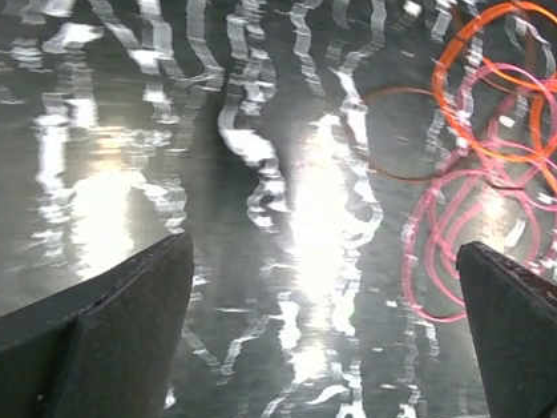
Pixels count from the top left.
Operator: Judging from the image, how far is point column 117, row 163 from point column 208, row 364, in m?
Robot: Approx. 0.12 m.
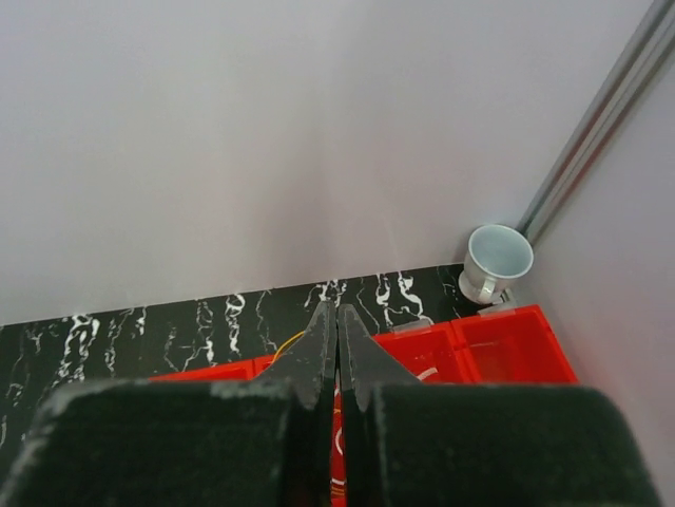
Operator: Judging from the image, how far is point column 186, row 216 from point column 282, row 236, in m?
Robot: Approx. 0.12 m.
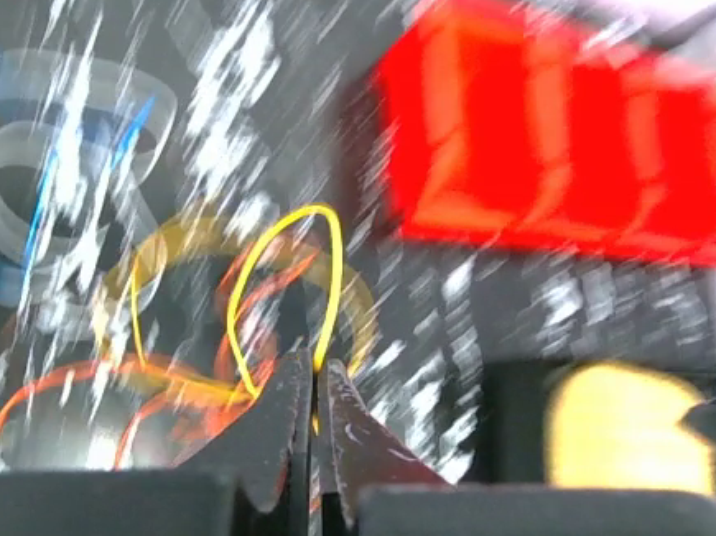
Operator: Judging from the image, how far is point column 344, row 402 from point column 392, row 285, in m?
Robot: Approx. 0.40 m.
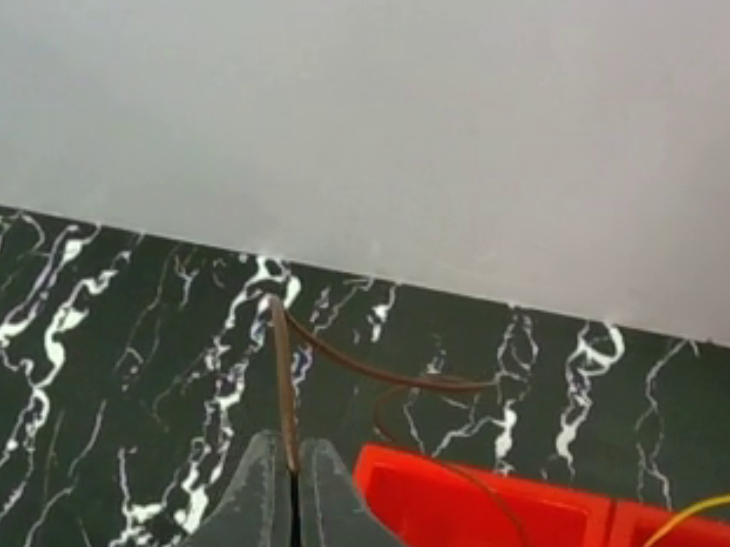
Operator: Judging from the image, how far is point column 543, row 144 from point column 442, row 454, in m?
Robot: Approx. 0.19 m.
